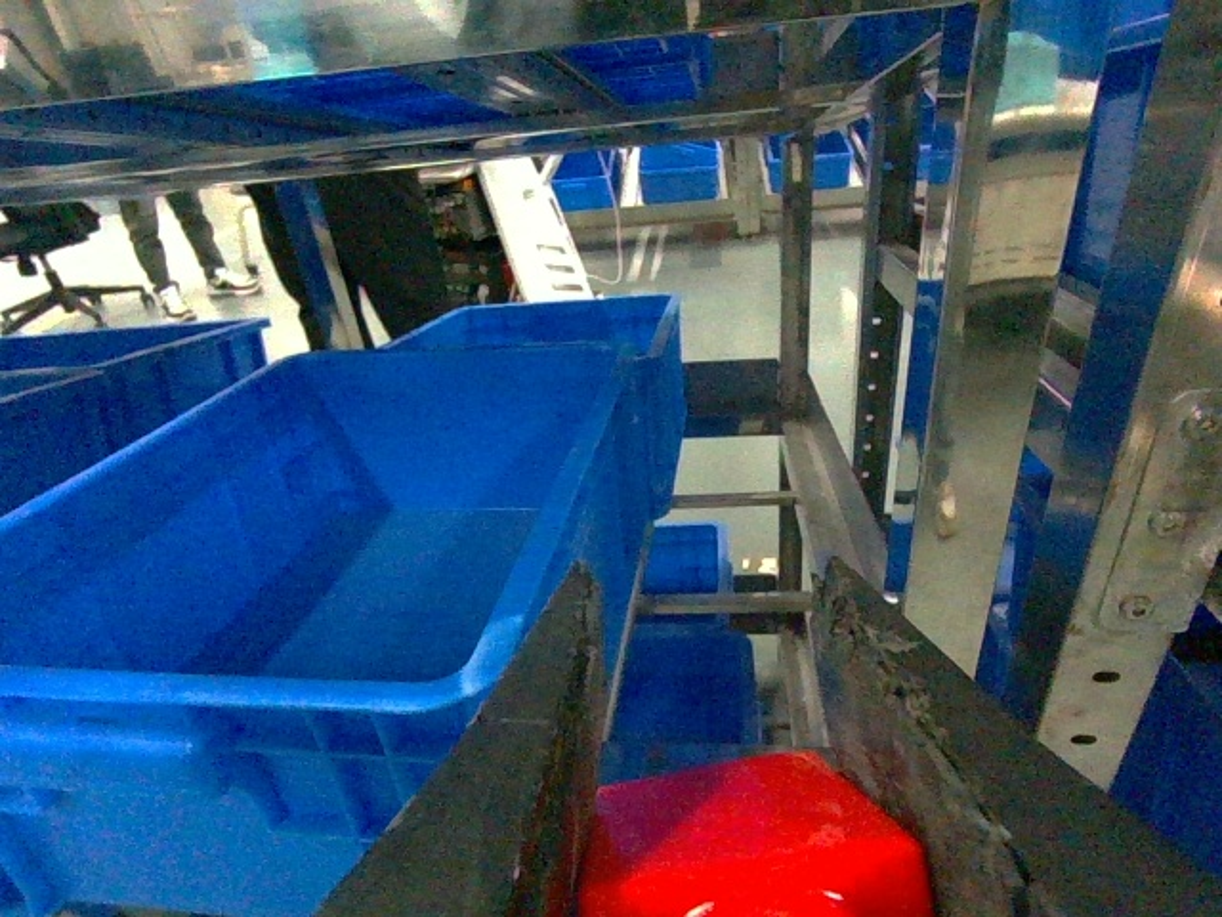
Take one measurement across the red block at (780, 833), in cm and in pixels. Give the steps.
Real span ≈ 3.1 cm
Edges: (592, 833), (909, 833)
Span in the image = 909 - 592 = 317 px
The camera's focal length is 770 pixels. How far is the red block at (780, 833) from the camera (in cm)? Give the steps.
Depth = focal length · real span / span in the image = 770 · 3.1 / 317 = 7.5 cm
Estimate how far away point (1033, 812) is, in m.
0.061
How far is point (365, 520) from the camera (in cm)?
74.3
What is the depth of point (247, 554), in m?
0.631
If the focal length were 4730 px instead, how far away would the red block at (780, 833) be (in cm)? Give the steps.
Depth = focal length · real span / span in the image = 4730 · 3.1 / 317 = 46.3 cm
